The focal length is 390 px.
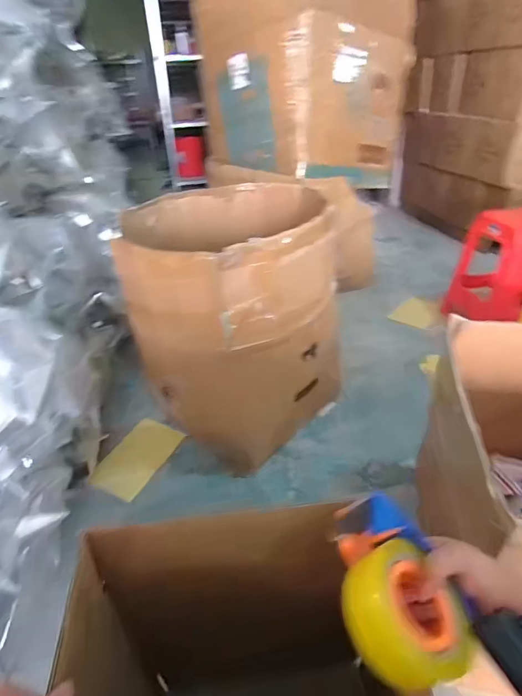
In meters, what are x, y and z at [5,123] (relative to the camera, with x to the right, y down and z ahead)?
(-0.769, -0.674, 1.186)

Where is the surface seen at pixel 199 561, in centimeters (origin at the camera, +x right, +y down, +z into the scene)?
(-11.1, 38.7, 71.5)

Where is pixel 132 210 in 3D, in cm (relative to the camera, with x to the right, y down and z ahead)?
(-37.5, -40.1, 115.0)

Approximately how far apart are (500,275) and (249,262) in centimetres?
128.7

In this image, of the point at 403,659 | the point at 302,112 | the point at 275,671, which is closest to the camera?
the point at 403,659

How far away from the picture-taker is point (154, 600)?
2.131ft

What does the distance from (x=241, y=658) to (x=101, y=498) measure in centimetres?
51.7

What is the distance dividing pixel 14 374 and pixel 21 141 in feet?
3.21

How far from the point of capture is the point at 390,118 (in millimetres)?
1908

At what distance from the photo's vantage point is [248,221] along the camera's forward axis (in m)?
1.50

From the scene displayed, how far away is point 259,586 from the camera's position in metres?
0.75

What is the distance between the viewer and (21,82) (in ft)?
4.01

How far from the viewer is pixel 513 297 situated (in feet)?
5.37

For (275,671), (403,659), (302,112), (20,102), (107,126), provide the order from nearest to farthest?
(403,659)
(275,671)
(20,102)
(302,112)
(107,126)

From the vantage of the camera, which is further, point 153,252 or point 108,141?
point 108,141

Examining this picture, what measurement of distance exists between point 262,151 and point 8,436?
4.637 ft

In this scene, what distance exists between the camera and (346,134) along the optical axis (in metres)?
1.63

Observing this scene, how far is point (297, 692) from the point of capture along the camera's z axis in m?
0.69

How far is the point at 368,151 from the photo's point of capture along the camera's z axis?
186.4cm

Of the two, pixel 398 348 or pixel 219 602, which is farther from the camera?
pixel 398 348

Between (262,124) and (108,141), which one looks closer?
(262,124)

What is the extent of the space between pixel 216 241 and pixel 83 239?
548mm

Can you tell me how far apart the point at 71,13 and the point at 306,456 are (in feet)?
7.00
